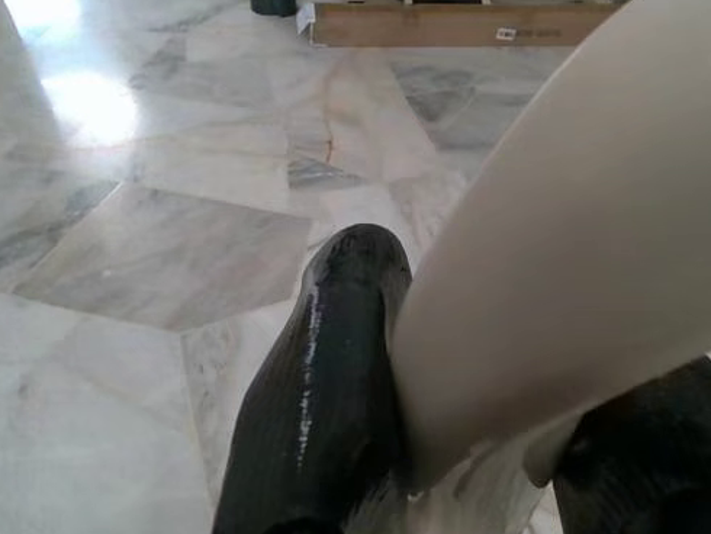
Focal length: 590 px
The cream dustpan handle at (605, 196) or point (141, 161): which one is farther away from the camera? Point (141, 161)
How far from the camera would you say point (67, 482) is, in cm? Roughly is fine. 78cm
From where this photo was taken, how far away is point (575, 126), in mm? 83mm
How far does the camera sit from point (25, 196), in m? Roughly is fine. 1.13m
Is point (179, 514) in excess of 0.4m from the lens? Yes
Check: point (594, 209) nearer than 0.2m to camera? Yes
